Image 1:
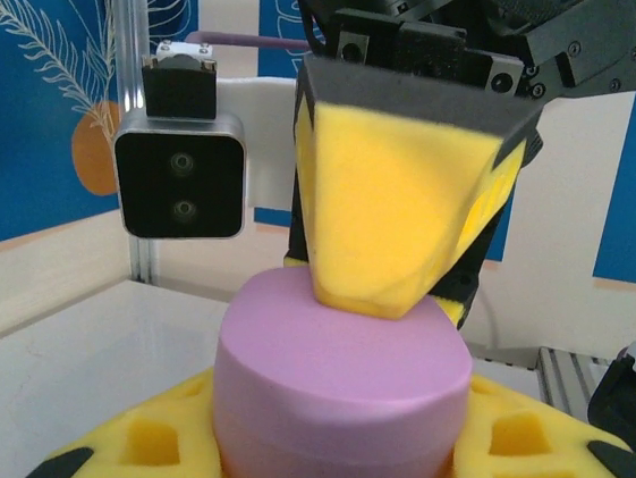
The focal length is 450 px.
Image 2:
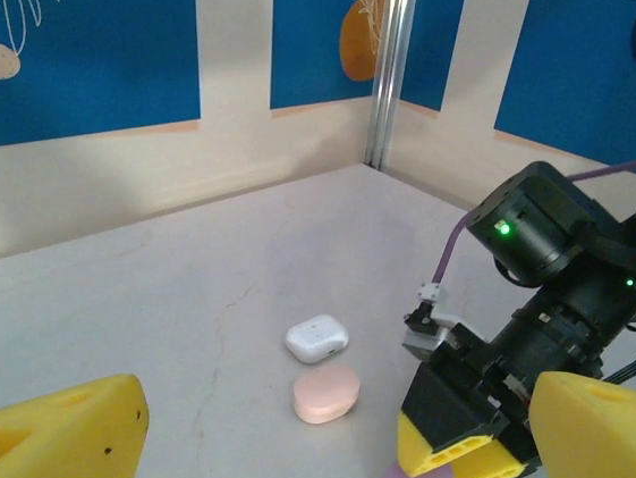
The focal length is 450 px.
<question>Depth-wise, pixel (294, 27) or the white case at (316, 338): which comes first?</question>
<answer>the white case at (316, 338)</answer>
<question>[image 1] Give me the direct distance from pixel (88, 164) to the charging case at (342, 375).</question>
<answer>31.8 inches</answer>
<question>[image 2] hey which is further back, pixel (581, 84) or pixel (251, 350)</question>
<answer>pixel (581, 84)</answer>
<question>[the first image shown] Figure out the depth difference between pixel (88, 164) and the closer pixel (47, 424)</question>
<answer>10.9 inches</answer>
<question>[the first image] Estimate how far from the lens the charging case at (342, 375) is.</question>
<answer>2.3 inches</answer>
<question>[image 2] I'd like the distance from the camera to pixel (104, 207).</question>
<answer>24.2 inches</answer>
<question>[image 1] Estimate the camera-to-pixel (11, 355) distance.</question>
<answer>23.1 inches</answer>
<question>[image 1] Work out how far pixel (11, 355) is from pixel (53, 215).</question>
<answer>8.8 inches</answer>
